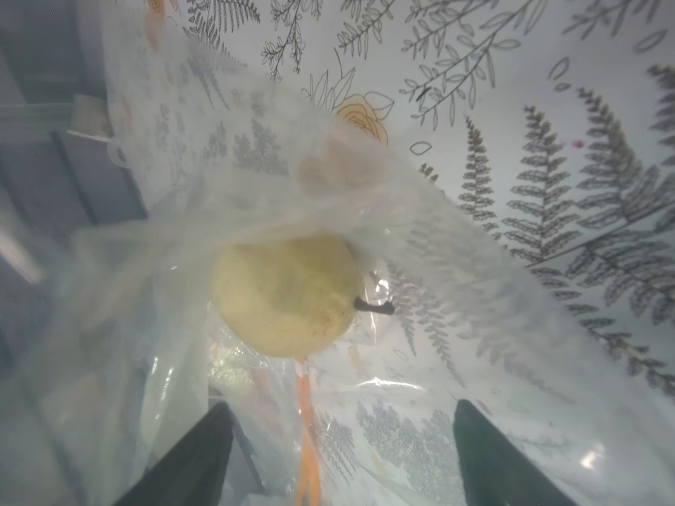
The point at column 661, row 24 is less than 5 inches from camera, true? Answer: Yes
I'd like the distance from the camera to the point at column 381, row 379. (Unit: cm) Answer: ~18.5 centimetres
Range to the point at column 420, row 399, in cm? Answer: ~16.3 centimetres
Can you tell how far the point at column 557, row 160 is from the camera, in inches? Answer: ~3.3 inches
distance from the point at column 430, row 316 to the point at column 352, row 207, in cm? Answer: ~6.6 centimetres
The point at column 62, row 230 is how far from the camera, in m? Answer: ~0.556 metres
